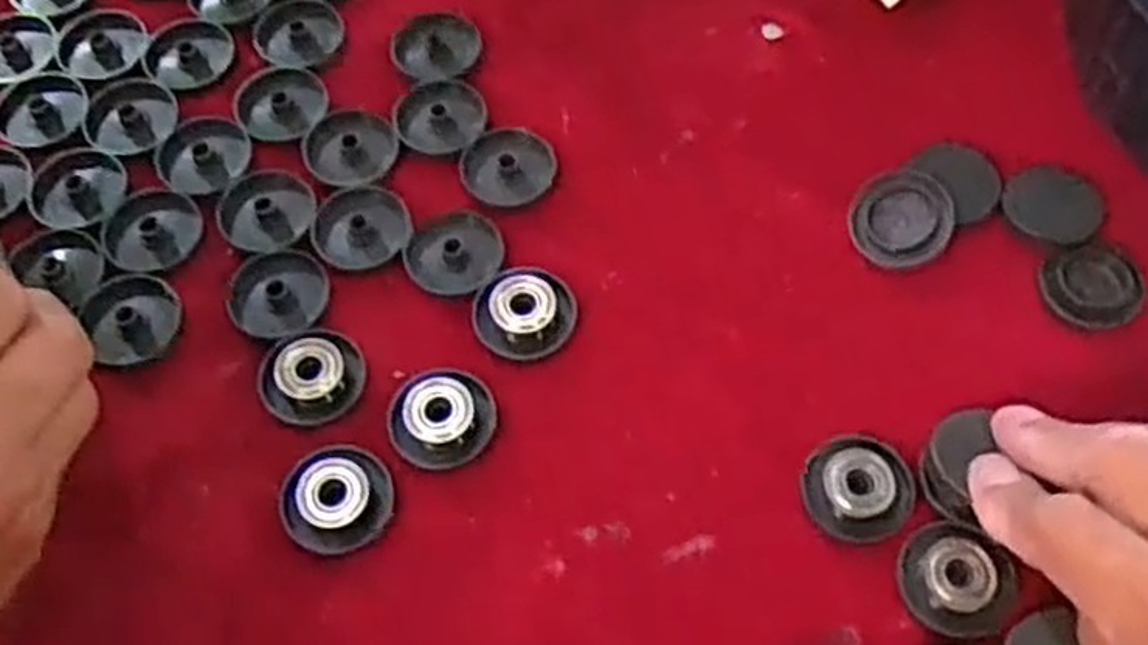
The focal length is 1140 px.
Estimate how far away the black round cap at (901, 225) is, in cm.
37.9
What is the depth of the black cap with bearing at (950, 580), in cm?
32.7
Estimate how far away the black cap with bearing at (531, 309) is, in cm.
37.2
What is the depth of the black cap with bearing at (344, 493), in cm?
34.3
